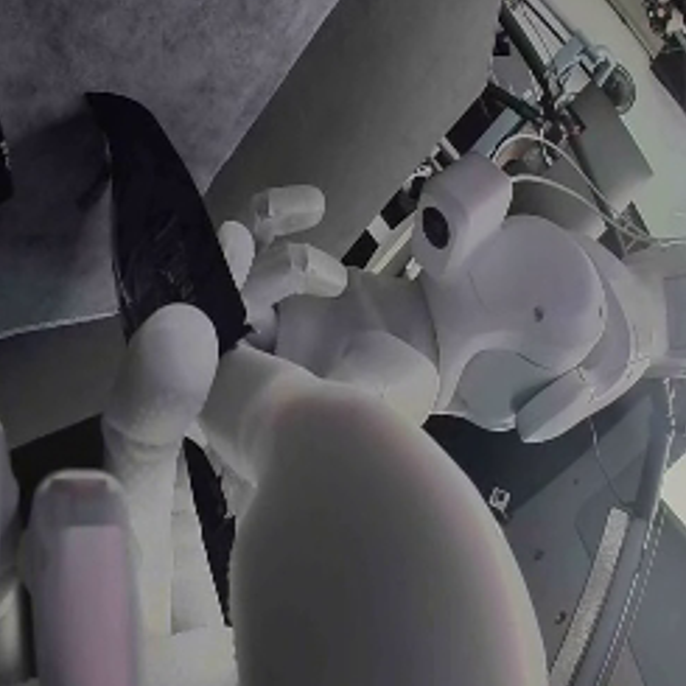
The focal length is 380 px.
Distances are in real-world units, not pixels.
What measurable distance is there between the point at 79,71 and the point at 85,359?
20.9 cm

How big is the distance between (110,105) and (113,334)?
0.193m

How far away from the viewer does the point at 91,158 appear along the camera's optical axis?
0.533ft

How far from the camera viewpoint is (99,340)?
0.272 metres

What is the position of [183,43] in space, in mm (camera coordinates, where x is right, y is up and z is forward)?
(-72, 131, 169)

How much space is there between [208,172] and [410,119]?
32.0cm

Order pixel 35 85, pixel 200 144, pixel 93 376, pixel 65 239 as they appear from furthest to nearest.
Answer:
pixel 93 376 → pixel 200 144 → pixel 65 239 → pixel 35 85

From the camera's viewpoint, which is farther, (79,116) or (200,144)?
(200,144)

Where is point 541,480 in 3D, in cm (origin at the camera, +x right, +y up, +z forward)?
(144.4, -68.1, 248.1)

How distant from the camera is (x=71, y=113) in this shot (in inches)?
5.42

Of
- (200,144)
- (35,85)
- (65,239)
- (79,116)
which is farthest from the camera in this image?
(200,144)

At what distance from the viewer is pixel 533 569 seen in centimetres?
193.3

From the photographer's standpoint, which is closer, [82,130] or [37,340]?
[82,130]

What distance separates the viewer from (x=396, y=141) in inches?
19.67

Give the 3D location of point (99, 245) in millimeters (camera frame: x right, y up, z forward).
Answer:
(-148, 58, 204)

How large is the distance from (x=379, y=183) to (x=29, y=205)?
0.484 metres

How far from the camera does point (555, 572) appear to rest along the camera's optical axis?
5.902 feet

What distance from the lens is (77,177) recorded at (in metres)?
0.161

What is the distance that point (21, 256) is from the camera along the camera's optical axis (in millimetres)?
153

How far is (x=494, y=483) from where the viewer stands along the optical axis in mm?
2495

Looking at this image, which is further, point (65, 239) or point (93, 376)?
point (93, 376)

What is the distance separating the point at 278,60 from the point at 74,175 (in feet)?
0.475

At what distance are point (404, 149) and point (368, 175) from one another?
0.265 ft
